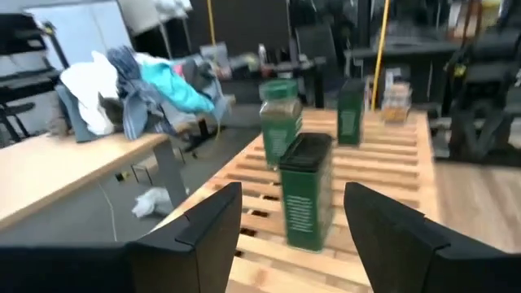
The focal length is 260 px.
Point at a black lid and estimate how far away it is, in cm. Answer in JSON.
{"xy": [308, 149], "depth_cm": 20.9}
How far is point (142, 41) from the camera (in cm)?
390.7
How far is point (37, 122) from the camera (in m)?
2.86
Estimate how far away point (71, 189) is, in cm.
79.7
